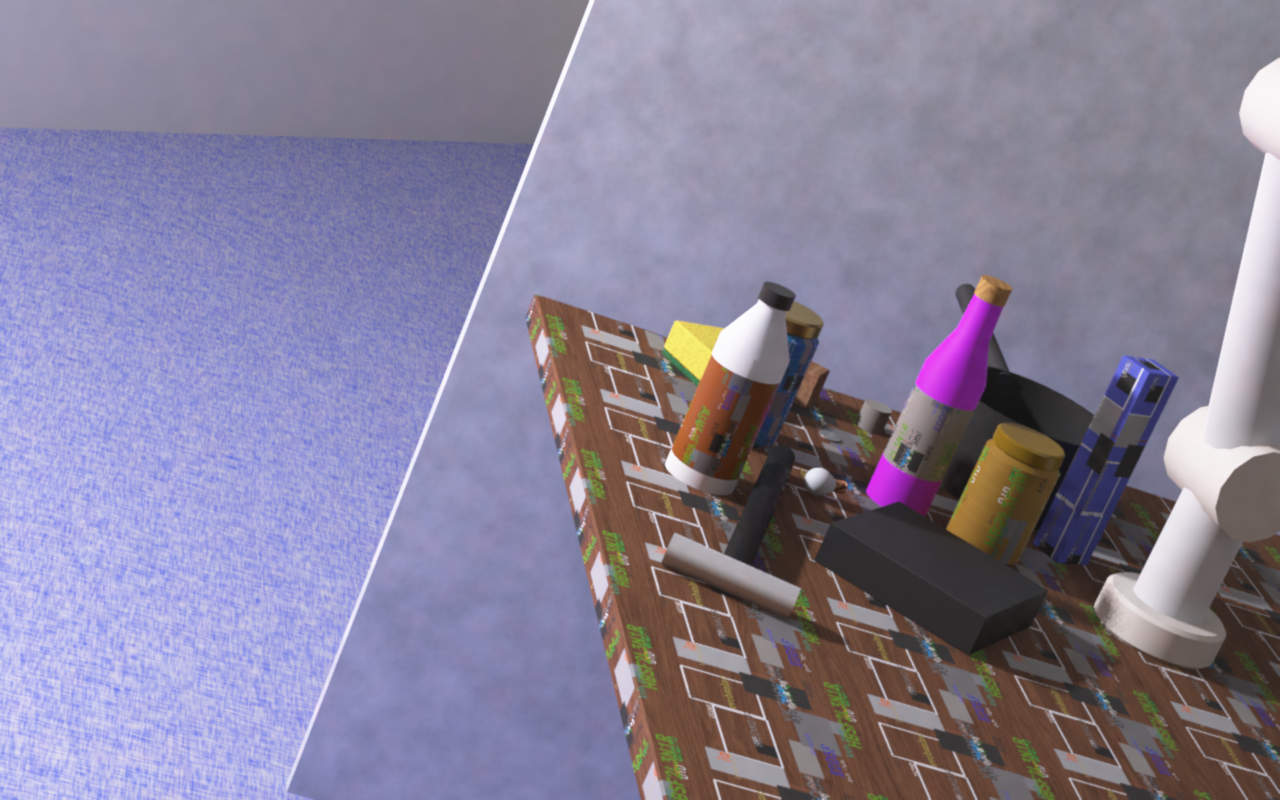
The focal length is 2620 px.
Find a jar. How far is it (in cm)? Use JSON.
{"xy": [1007, 491], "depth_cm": 235.3}
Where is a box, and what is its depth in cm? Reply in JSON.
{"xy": [1105, 460], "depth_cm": 242.2}
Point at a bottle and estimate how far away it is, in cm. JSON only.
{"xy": [940, 406], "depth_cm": 237.7}
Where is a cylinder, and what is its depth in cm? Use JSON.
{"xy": [873, 416], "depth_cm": 259.6}
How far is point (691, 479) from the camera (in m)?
2.27
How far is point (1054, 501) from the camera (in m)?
2.46
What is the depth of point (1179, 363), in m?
2.96
